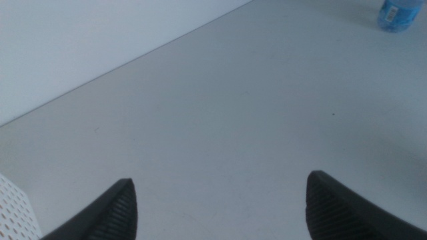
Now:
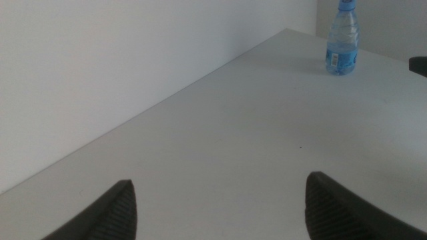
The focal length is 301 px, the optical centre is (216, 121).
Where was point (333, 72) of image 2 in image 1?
[384, 27]
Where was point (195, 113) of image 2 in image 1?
[222, 53]
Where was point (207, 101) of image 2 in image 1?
[237, 40]
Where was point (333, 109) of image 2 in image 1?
[378, 73]
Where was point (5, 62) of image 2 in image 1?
out of view
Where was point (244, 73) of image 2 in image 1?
[282, 10]
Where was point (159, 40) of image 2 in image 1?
out of view
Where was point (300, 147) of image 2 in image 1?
[334, 113]
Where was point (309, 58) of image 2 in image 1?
[360, 3]
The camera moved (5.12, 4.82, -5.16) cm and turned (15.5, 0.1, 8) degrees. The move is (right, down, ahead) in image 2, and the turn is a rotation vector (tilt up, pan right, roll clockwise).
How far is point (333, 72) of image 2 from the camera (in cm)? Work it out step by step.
Same point in image 1: (384, 27)
Lens distortion: small
With the camera's turn undone = (384, 27) rotated by (-15.5, -0.1, -8) degrees = (366, 90)
Disparity in x = 366 - 333 = 33 px
Pixels from centre = 366 - 216 = 150 px
Depth = (focal length * move right - pixels from centre * move ahead) / disparity = (301 * 5.12 - 150 * (-5.16)) / 33 = (1541.12 - (-774)) / 33 = 2315.12 / 33 = 70.2 cm
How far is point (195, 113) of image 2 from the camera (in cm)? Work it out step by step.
Same point in image 1: (222, 53)
Lens distortion: small
With the camera's turn undone = (222, 53) rotated by (-15.5, -0.1, -8) degrees = (218, 135)
Disparity in x = 218 - 195 = 23 px
Pixels from centre = 218 - 216 = 2 px
Depth = (focal length * move right - pixels from centre * move ahead) / disparity = (301 * 5.12 - 2 * (-5.16)) / 23 = (1541.12 - (-10.32)) / 23 = 1551.44 / 23 = 67.5 cm
